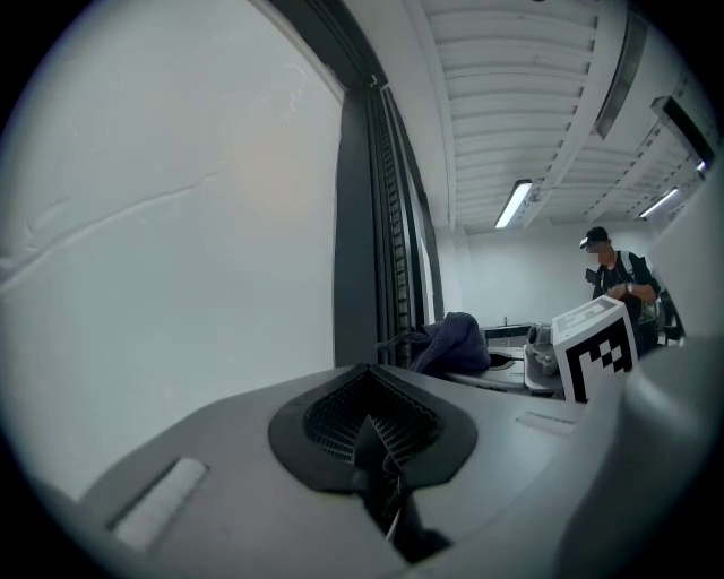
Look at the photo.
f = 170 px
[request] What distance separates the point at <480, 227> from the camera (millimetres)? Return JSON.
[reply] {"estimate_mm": 2978}
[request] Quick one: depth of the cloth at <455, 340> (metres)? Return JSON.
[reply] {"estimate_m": 0.130}
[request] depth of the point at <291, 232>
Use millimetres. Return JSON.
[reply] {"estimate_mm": 149}
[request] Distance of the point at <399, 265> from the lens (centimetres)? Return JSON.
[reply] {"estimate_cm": 18.6}
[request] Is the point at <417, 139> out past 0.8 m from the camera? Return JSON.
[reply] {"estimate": true}
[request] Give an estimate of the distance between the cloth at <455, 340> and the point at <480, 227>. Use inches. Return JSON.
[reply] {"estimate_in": 151.2}
